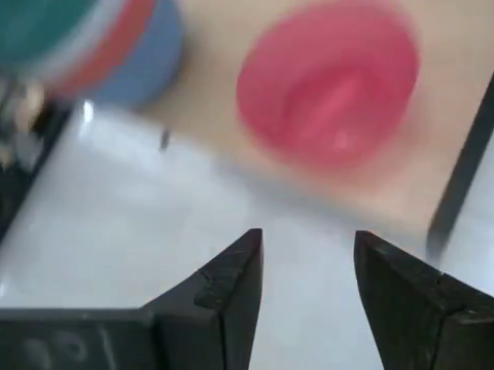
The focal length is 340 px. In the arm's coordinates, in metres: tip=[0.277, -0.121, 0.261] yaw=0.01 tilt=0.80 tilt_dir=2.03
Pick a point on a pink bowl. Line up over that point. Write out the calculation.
Pink bowl: pixel (328, 93)
Where the gripper would land: (399, 288)
Error right in the image ≈ -0.016 m
Error up in the image ≈ 0.126 m
Image right, in the arm's axes = (cos(yaw), sin(yaw)) = (cos(0.01), sin(0.01)) = (1.000, 0.010)
Image up, in the arm's axes = (-sin(yaw), cos(yaw)) = (-0.010, 1.000)
Move = error right · image right + error up · image up = -0.016 · (1.000, 0.010) + 0.126 · (-0.010, 1.000) = (-0.017, 0.126) m
Target = tip + move = (0.277, -0.121) + (-0.017, 0.126) = (0.260, 0.005) m
Distance to move = √((-0.017)² + 0.126²) = 0.127 m
Lined up before the move (within 0.02 m)? 0.127 ≥ 0.02, so no
